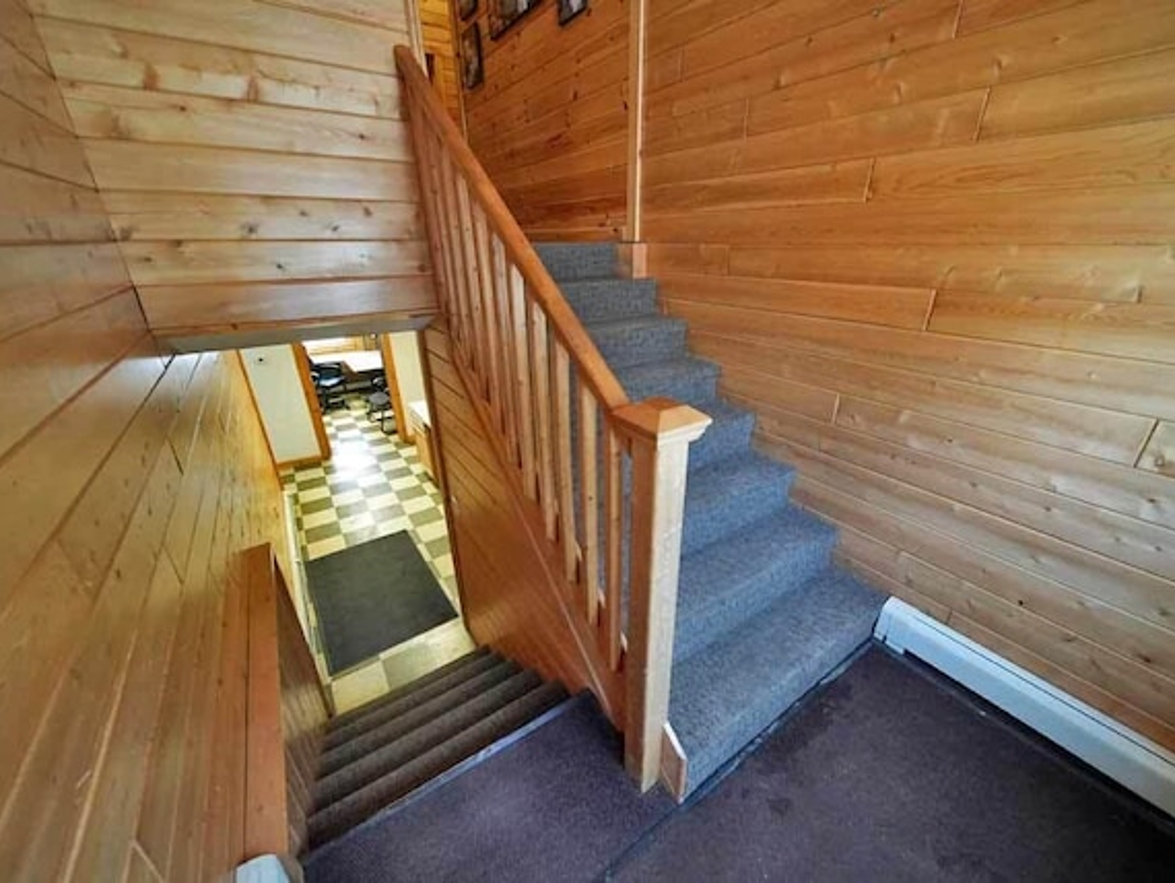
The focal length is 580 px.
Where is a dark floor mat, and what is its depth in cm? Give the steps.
Position in the image: (374, 599)
Opposite edges: (318, 619), (433, 576)
Apparent size = sqrt((433 - 318)**2 + (619 - 576)**2) = 123 px
Actual size ~ 84.6 cm
Depth = focal length * actual size / apparent size = 580 * 84.6 / 123 = 398.9 cm
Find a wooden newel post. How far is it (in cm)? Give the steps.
Position in the image: (654, 568)
Opposite edges: (642, 787), (662, 399)
Apparent size = sqrt((662 - 642)**2 + (787 - 399)**2) = 389 px
Actual size ~ 93.7 cm
Depth = focal length * actual size / apparent size = 580 * 93.7 / 389 = 139.7 cm
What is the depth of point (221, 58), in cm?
187.0
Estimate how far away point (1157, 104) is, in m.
1.374
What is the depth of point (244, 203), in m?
2.011
